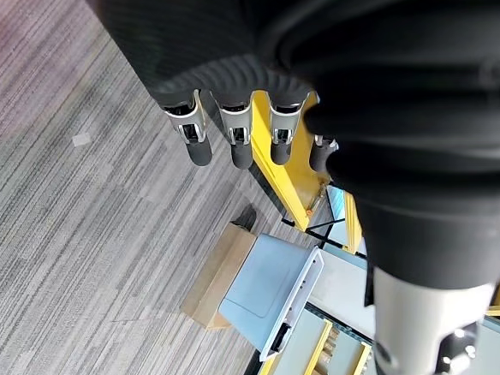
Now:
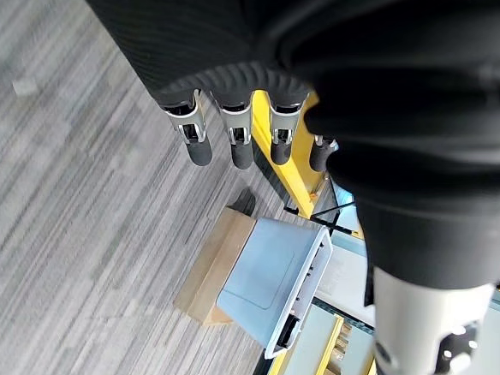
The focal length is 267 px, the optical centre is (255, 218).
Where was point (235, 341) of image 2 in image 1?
[230, 341]
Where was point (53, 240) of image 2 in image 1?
[91, 257]
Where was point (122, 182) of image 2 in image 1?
[147, 208]
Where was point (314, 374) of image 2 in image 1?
[302, 374]
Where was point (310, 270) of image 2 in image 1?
[303, 284]
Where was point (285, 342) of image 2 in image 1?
[277, 346]
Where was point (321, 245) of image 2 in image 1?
[314, 261]
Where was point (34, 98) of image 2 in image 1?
[87, 148]
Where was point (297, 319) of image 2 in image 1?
[289, 327]
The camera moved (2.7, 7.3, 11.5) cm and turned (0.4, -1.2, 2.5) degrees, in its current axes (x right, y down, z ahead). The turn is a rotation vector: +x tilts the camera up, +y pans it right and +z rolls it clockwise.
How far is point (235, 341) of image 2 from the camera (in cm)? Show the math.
In image 1: (230, 341)
Lens distortion: small
With the camera's turn undone = (230, 341) rotated by (-0.4, 1.2, -2.5) degrees = (241, 344)
Shift in x = 241 − 235 = 6 px, too small to triangulate
Depth by eye ≈ 141.6 cm
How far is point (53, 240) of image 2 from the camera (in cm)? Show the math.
In image 1: (91, 257)
Lens distortion: small
With the camera's turn undone = (91, 257) rotated by (-0.4, 1.2, -2.5) degrees = (100, 265)
Shift in x = 100 − 53 = 47 px
Pixels from centre = 100 − 255 = -155 px
Depth = (focal length × move right − pixels from centre × move ahead) / shift = (267 × 2.7 − (-155) × 11.5) / 47 = (720.9 − (-1782.5)) / 47 = 2503.4 / 47 = 53.3 cm
